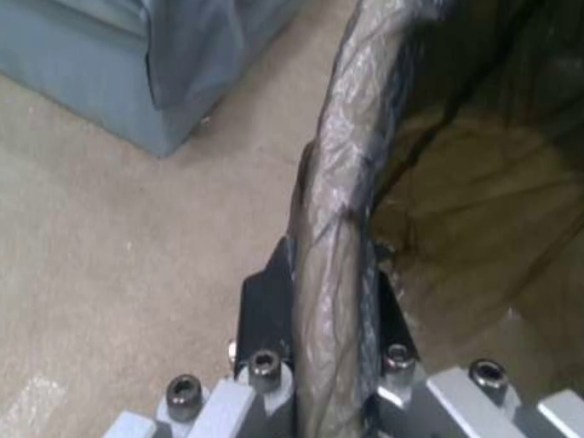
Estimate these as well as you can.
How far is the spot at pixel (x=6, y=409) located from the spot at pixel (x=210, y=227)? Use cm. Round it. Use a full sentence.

The 3D distance between the spot at pixel (x=6, y=409) and the spot at pixel (x=210, y=227) comes to 33 centimeters.

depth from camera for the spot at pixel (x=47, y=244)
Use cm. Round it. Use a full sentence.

The spot at pixel (x=47, y=244) is at a depth of 60 centimeters.

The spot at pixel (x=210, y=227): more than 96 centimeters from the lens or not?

no

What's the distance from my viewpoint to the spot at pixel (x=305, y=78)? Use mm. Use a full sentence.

The camera sees the spot at pixel (x=305, y=78) at a depth of 954 millimeters.

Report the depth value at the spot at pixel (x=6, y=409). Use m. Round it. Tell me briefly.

The depth of the spot at pixel (x=6, y=409) is 0.46 meters.

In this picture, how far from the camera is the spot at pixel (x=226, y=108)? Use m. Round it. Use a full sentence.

The camera sees the spot at pixel (x=226, y=108) at a depth of 0.85 meters.

